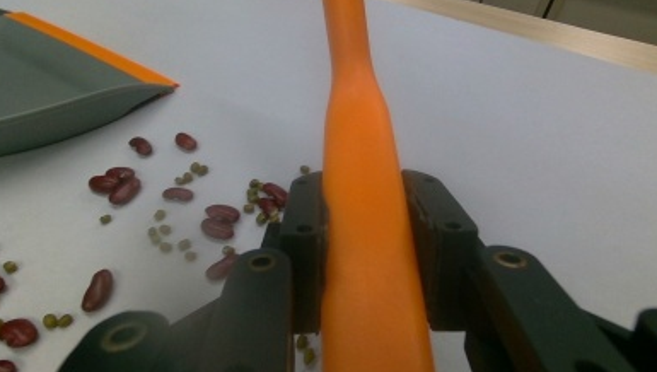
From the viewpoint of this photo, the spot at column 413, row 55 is 27 cm away.
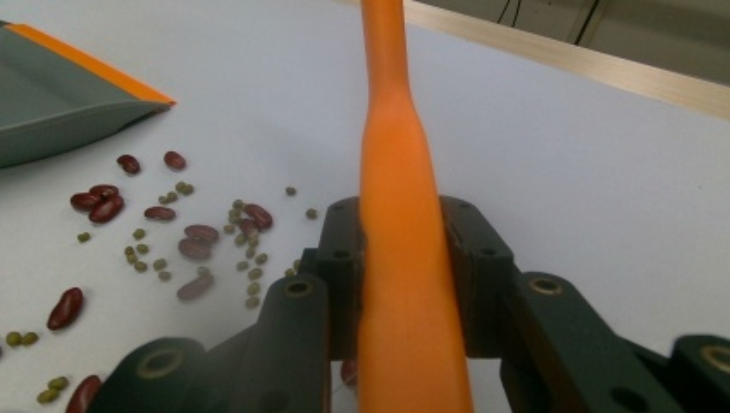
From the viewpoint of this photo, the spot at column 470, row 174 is 21 cm away.
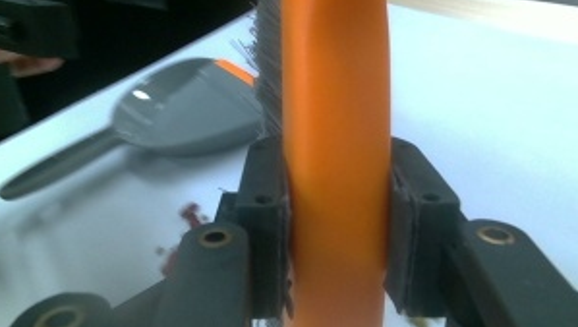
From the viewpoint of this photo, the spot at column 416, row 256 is 8 cm away.
